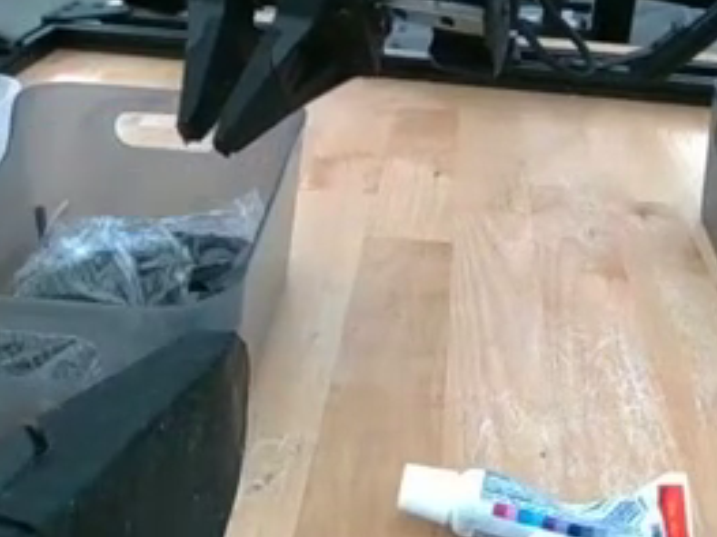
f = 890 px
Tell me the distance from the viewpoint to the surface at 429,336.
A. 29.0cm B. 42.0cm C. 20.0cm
B
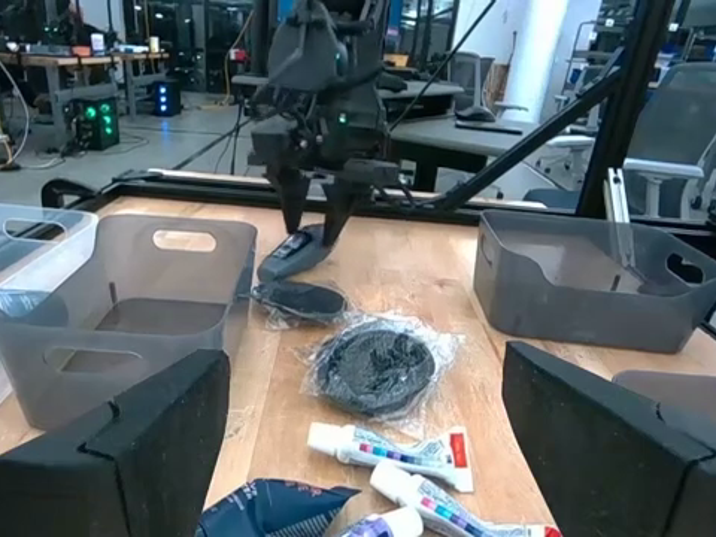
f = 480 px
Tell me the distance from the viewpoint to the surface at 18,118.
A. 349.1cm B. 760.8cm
A
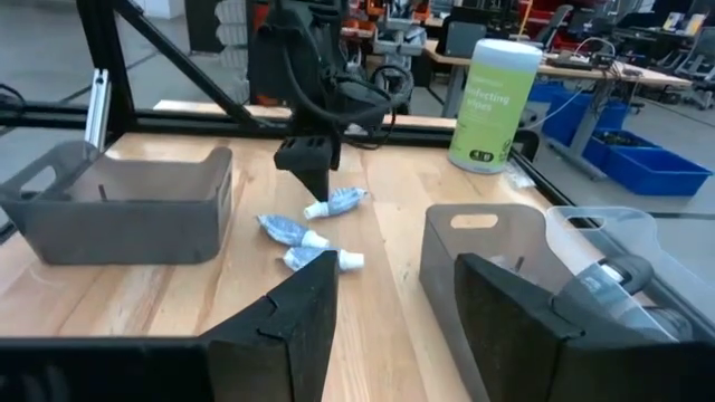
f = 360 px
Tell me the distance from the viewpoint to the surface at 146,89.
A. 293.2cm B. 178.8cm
A
